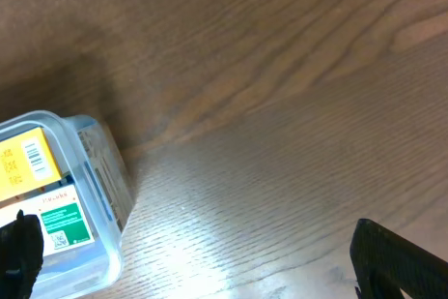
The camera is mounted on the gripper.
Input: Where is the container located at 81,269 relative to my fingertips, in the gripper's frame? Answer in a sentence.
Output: It's 9.5 centimeters left, 14.3 centimeters down and 11.3 centimeters forward in the gripper's frame.
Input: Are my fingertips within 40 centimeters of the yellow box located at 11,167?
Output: Yes
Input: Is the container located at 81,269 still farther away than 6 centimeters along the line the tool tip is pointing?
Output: Yes
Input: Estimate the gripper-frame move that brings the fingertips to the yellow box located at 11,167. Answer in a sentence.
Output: Move the gripper 13.1 centimeters left, 4.6 centimeters down and 11.5 centimeters forward.
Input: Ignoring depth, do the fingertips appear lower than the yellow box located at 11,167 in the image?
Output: Yes.
